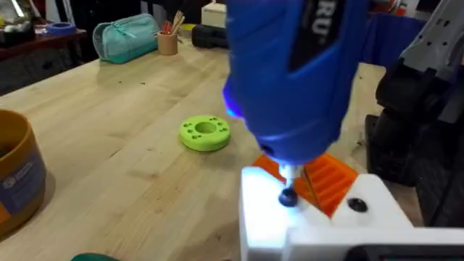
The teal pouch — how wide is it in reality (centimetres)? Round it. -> 12 cm
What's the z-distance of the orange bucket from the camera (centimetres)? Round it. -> 27 cm
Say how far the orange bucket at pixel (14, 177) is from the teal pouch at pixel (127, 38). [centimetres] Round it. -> 53 cm
